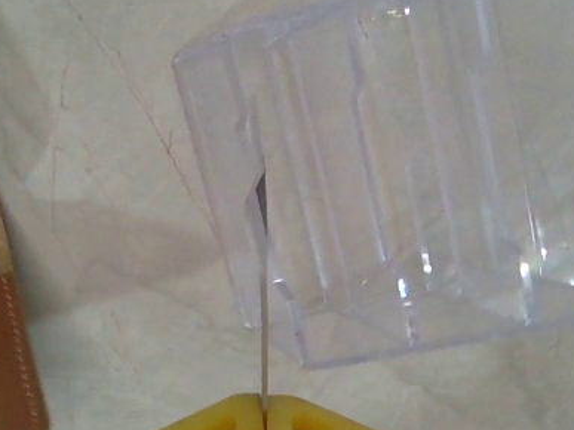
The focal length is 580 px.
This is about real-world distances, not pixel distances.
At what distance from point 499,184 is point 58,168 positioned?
0.160m

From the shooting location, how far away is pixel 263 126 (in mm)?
207

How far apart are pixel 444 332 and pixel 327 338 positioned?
45 mm

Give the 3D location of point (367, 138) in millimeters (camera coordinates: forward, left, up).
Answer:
(211, -29, 27)

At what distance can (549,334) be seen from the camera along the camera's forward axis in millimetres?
233

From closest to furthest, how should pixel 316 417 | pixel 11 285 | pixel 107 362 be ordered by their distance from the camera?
pixel 316 417 < pixel 11 285 < pixel 107 362

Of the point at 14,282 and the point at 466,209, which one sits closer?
the point at 14,282

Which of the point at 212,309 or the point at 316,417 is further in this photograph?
the point at 212,309

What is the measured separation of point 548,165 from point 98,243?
6.61 inches

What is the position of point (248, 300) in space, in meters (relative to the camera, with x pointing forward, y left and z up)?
(0.218, 0.015, -0.032)

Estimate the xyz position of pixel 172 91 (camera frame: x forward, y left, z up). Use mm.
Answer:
(202, 40, 43)

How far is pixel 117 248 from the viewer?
210mm

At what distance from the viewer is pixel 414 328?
226mm

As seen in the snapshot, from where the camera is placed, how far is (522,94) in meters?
0.214

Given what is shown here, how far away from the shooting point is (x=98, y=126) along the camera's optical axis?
20.1cm

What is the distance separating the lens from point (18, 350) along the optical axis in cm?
19.2

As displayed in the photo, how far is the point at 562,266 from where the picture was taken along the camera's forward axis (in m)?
0.228

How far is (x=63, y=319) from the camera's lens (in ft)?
0.697

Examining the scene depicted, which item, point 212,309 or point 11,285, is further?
point 212,309

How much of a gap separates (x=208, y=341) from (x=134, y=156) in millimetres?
75

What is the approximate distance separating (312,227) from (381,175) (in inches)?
1.24

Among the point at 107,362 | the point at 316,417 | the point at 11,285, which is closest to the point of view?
the point at 316,417

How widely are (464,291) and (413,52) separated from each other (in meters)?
0.091
